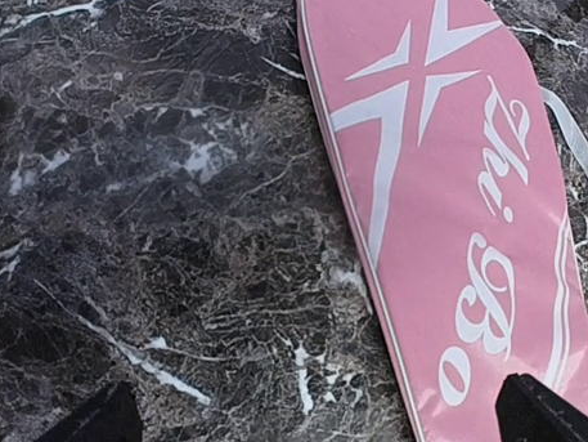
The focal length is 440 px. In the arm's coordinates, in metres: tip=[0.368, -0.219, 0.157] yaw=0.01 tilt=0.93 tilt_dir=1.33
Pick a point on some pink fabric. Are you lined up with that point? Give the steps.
Pink fabric: at (426, 89)
Spot straight below the gripper: (234, 394)
Offset right in the image: about 0.125 m
Offset up in the image: about 0.207 m
Image right, in the arm's axes = (cos(yaw), sin(yaw)) = (cos(0.01), sin(0.01)) = (1.000, 0.010)
Image up, in the arm's axes = (-sin(yaw), cos(yaw)) = (-0.010, 1.000)
Move = offset right * image right + offset up * image up = 0.125 * (1.000, 0.010) + 0.207 * (-0.010, 1.000) = (0.123, 0.208) m
New position = tip + move = (0.368, -0.219) + (0.123, 0.208) = (0.491, -0.011) m
Length of the move = sqrt(0.123^2 + 0.208^2) = 0.242 m
Lined up (within 0.02 m)? 0.242 >= 0.02, so no
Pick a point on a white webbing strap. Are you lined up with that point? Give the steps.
White webbing strap: at (583, 153)
Spot straight below the gripper: (234, 394)
Offset right in the image: about 0.327 m
Offset up in the image: about 0.198 m
Image right, in the arm's axes = (cos(yaw), sin(yaw)) = (cos(0.01), sin(0.01)) = (1.000, 0.010)
Image up, in the arm's axes = (-sin(yaw), cos(yaw)) = (-0.010, 1.000)
Move = offset right * image right + offset up * image up = 0.327 * (1.000, 0.010) + 0.198 * (-0.010, 1.000) = (0.325, 0.201) m
New position = tip + move = (0.368, -0.219) + (0.325, 0.201) = (0.693, -0.018) m
Length of the move = sqrt(0.325^2 + 0.201^2) = 0.382 m
Lined up (within 0.02 m)? 0.382 >= 0.02, so no
